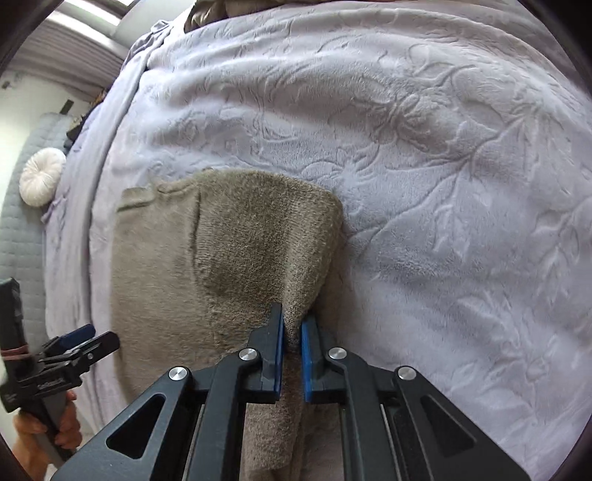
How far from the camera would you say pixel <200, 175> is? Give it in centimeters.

15.7 centimeters

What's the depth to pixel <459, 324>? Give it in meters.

0.092 meters

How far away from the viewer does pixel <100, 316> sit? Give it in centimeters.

28.5 centimeters

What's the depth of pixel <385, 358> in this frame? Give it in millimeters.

110 millimeters

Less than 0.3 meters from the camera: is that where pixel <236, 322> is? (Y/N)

Y

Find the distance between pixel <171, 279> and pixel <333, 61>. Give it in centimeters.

20.0 centimeters

